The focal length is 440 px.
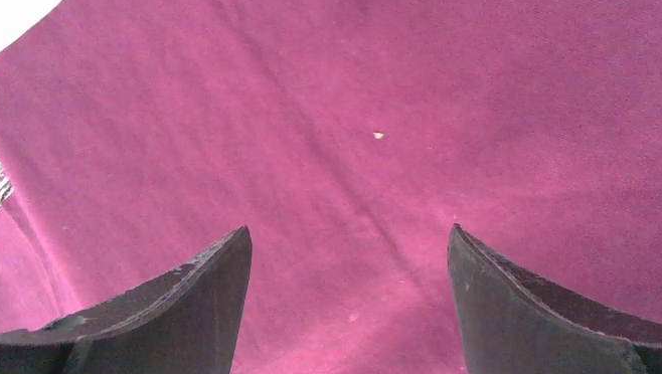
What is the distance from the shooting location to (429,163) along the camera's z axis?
0.18 m

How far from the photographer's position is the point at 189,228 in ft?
0.74

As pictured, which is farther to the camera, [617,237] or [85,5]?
[85,5]

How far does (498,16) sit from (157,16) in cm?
16.4

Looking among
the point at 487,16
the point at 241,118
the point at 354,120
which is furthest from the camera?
the point at 241,118

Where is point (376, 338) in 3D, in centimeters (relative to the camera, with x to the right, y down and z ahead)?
(2.3, 7.5, 21.3)

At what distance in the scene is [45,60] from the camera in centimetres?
22.9

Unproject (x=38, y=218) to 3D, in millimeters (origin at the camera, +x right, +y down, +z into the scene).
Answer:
(-157, 17, 240)

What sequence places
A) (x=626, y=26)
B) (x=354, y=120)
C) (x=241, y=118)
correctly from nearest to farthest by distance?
(x=626, y=26)
(x=354, y=120)
(x=241, y=118)

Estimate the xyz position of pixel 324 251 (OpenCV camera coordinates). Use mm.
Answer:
(-3, 32, 212)

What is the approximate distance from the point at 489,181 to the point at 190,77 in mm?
151

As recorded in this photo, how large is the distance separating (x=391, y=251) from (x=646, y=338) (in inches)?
5.66

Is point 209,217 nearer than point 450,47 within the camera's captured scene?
No

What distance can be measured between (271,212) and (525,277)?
14.1 cm

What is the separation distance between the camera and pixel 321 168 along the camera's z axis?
0.20m

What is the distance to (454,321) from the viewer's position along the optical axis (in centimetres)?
19.8

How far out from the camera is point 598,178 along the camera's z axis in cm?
15.2

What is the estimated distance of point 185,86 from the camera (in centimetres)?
22.0

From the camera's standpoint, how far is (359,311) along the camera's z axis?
212 millimetres

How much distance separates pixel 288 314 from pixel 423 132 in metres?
0.11

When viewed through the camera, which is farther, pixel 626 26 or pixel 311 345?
pixel 311 345

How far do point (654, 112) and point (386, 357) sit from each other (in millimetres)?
154

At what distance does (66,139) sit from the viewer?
0.753 feet
